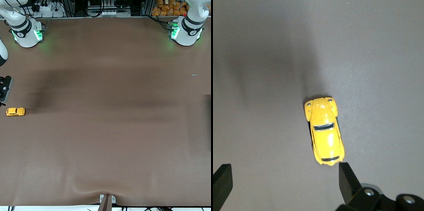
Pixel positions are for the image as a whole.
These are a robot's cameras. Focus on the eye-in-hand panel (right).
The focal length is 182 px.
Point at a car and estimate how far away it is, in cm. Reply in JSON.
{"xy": [324, 130], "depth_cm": 25.1}
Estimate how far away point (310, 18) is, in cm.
26.0
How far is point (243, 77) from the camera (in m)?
0.283
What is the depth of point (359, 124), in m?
0.278
